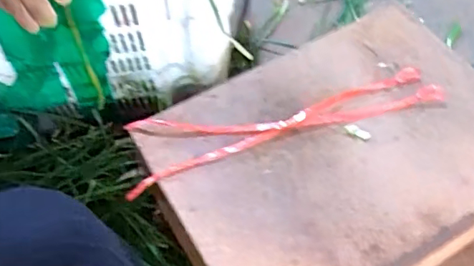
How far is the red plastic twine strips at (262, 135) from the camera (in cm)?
52.6
